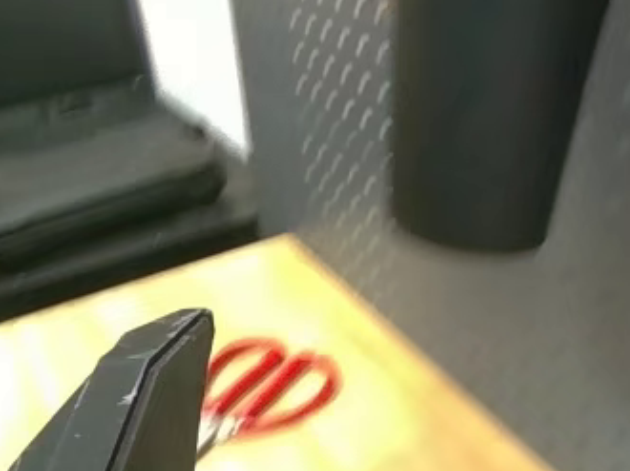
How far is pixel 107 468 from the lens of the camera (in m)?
0.082

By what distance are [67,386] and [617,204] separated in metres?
0.393

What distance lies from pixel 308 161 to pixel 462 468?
271 mm

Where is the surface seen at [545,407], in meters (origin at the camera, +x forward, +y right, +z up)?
(0.397, 0.125, -0.093)

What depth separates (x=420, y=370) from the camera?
0.513m

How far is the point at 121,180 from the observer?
3.183 feet

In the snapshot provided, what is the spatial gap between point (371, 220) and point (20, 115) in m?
0.991

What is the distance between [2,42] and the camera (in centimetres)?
130.7

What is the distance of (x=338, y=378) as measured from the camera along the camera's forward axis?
1.699ft

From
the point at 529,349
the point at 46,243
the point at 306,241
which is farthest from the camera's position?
the point at 46,243

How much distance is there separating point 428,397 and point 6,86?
3.551ft

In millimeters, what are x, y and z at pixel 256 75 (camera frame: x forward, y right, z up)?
(649, -47, 134)

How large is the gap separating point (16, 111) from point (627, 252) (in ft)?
4.034

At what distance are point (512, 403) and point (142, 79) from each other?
1149mm

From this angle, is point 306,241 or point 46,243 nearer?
point 306,241

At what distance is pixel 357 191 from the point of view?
53.1cm

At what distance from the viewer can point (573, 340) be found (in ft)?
1.185

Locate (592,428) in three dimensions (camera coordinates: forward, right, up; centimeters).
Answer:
(36.4, 14.0, -9.7)

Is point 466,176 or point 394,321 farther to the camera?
point 394,321

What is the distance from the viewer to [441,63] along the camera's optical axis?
232mm

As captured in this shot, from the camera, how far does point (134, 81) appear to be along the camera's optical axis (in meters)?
1.417

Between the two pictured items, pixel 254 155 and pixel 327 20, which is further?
pixel 254 155

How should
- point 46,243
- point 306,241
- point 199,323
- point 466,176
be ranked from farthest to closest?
point 46,243
point 306,241
point 466,176
point 199,323
